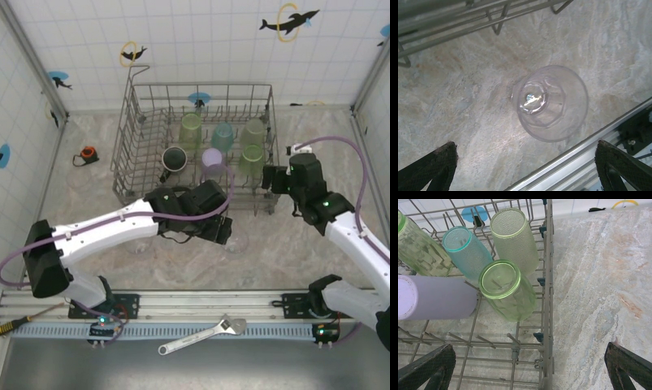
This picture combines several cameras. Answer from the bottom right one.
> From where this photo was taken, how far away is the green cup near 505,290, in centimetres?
21.2 centimetres.
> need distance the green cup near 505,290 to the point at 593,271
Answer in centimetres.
22.9 centimetres.
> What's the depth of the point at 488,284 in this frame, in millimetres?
224 millimetres.
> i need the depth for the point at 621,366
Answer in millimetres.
78 millimetres.
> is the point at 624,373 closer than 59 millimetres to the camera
No.
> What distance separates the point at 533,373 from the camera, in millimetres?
267 millimetres.
